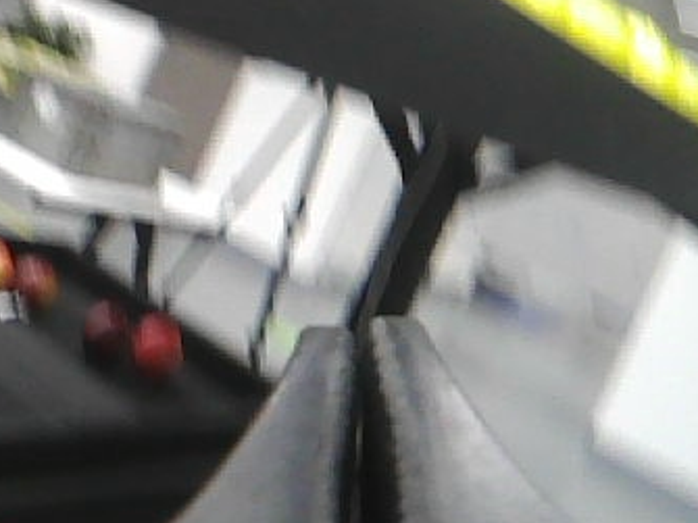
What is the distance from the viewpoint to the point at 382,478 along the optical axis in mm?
101

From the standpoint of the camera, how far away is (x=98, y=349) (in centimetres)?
166.6

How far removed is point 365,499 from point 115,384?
1.48m

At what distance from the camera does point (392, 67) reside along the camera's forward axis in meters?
0.49

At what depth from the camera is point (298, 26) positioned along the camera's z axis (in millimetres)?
429

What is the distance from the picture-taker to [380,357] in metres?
0.11

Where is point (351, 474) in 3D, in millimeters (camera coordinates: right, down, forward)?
(0, 19, 97)

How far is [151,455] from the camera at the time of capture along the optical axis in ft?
4.35

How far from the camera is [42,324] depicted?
1669mm

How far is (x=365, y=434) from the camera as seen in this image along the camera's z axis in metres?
0.11

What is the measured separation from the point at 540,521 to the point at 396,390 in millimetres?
25

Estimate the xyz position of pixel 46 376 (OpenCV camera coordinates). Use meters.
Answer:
(-0.419, 0.157, 1.469)

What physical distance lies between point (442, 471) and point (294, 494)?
1.2cm

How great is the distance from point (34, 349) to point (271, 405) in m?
1.48

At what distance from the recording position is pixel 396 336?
0.12m

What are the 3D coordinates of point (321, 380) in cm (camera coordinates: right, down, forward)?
(-0.3, 1.2, 10.3)
